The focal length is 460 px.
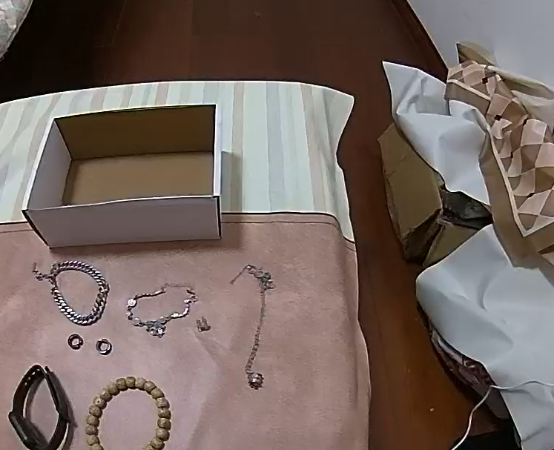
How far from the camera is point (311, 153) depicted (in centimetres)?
52.1

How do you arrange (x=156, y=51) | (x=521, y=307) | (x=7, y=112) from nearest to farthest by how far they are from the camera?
(x=7, y=112), (x=521, y=307), (x=156, y=51)

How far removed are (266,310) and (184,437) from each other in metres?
0.14

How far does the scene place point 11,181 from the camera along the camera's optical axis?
47.6 centimetres

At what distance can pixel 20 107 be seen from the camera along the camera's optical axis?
549 millimetres

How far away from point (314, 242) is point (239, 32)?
3.817 feet

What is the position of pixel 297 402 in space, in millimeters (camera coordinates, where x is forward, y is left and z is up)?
(368, -17, -150)

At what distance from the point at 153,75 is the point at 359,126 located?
599 millimetres

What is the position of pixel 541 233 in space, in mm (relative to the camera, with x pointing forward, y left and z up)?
(693, -450, 7)

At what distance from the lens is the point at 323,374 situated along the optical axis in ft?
1.26

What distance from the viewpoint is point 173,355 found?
0.38 m

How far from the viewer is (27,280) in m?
0.41

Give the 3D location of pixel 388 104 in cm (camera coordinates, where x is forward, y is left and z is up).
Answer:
(126.2, -31.4, 35.5)

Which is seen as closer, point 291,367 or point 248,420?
point 248,420

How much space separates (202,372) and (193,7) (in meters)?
1.45

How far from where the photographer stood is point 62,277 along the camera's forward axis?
416 millimetres

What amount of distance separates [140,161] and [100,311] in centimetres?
18.0

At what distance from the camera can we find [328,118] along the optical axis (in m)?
0.59

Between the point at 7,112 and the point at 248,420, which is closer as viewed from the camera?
the point at 248,420

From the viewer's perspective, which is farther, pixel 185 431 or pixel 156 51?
pixel 156 51

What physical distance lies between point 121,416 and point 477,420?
0.71 m

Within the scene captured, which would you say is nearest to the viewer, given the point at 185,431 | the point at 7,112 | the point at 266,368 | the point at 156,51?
the point at 185,431

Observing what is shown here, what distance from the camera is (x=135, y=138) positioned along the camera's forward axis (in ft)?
1.58
